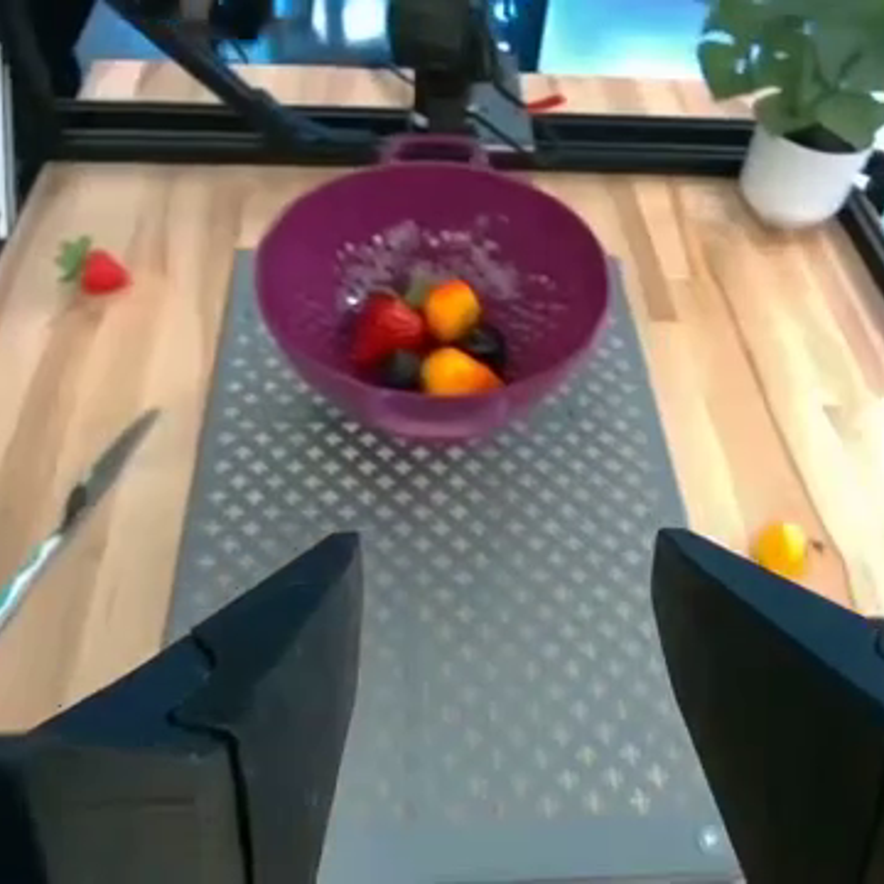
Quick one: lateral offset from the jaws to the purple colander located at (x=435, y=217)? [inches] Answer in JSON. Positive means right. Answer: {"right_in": -0.7}
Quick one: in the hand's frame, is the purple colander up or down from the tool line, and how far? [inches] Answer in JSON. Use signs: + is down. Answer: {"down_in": -0.7}
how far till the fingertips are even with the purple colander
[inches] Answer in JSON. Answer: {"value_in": 12.0}
